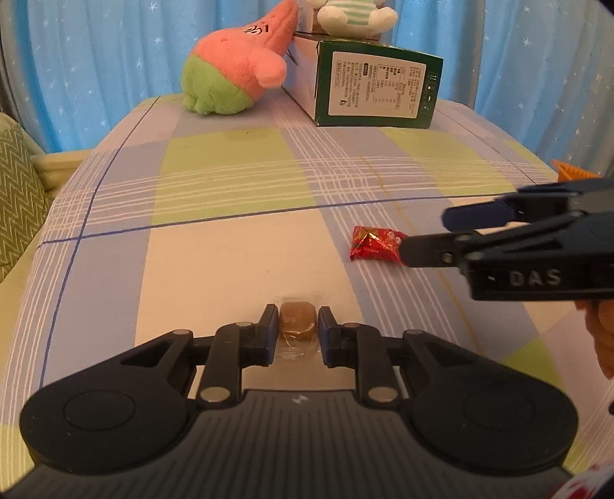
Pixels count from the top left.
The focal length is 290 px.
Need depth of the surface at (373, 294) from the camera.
approx. 18.9 cm

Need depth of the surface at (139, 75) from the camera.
approx. 64.9 cm

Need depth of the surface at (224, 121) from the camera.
approx. 38.0 cm

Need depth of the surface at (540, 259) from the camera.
approx. 8.3 cm

